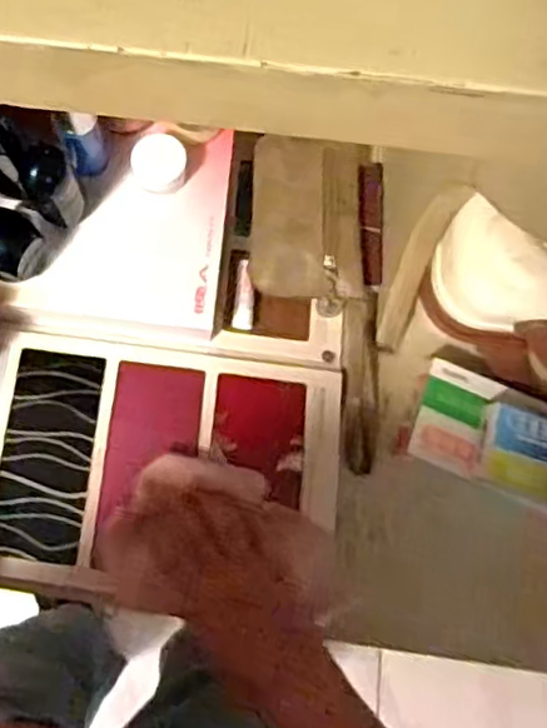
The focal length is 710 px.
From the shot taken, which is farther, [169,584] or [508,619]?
[508,619]

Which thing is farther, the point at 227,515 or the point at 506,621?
the point at 506,621

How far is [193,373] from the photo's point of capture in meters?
0.68

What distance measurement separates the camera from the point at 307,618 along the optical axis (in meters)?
0.61

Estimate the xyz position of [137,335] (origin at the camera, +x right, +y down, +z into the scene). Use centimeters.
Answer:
(-13.1, -2.7, 67.3)

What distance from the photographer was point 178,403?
67.7 centimetres

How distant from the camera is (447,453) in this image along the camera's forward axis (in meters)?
0.68

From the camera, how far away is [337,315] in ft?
2.34

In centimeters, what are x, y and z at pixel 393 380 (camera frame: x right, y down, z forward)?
(11.0, 1.1, 71.8)

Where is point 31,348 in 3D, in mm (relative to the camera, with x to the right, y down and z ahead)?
(-231, -14, 662)

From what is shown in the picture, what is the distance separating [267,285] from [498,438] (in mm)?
233

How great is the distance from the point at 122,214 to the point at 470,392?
35.1 centimetres

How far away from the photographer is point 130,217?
636mm

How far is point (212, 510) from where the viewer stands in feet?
2.11

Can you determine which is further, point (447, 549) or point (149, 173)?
point (447, 549)

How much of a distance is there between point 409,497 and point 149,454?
243mm

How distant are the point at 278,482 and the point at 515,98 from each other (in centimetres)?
55.4

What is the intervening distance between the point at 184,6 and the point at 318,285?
1.756ft

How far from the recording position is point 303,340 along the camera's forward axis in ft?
2.31

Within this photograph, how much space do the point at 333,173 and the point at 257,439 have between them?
264mm

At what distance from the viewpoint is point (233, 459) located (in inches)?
26.57
